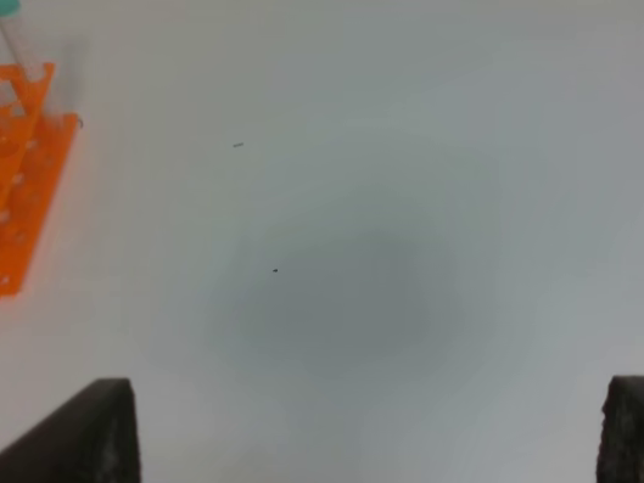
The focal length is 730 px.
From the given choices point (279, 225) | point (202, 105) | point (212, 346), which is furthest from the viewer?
point (202, 105)

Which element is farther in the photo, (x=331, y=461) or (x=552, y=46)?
(x=552, y=46)

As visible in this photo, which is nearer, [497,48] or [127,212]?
[127,212]

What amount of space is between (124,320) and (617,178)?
320 mm

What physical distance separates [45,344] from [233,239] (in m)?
0.125

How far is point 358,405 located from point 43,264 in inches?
8.74

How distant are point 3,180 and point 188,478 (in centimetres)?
21.2

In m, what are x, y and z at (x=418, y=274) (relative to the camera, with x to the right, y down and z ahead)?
(0.057, 0.020, 0.435)

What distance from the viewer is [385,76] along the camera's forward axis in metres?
0.562

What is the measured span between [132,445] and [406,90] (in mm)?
464

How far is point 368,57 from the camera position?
579 mm

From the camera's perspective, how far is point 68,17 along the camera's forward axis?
651mm

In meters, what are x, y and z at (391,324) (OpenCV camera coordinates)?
(0.039, 0.047, 0.413)

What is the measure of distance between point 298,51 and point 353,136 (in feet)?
0.373

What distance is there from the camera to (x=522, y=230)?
1.476 feet

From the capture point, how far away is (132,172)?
515 mm

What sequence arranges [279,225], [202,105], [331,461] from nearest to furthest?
[331,461] < [279,225] < [202,105]

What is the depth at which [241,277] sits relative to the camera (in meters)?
0.445

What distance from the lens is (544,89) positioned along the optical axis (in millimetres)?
536

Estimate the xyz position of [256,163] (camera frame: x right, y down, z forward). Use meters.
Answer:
(-0.046, -0.054, 0.511)

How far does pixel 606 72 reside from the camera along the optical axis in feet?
1.776

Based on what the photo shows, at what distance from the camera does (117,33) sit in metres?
0.629

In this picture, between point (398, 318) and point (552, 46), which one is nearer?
point (398, 318)
